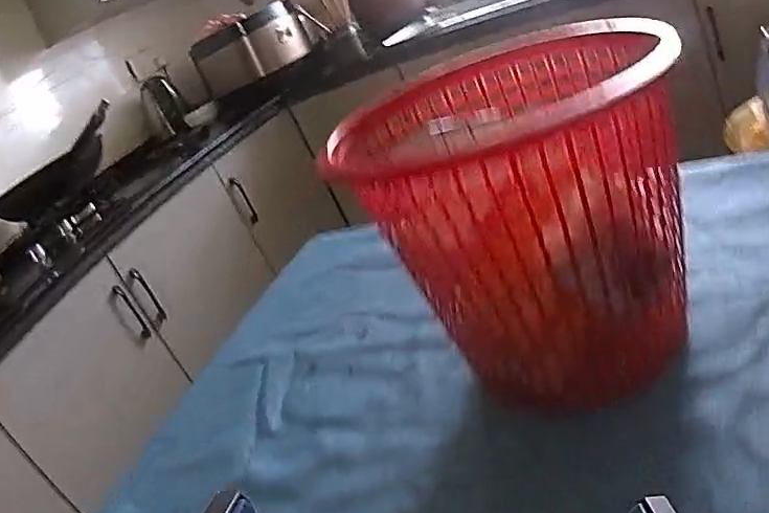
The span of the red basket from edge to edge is 16.2 centimeters.
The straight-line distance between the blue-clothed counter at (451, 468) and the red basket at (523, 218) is 16.3 centimeters.
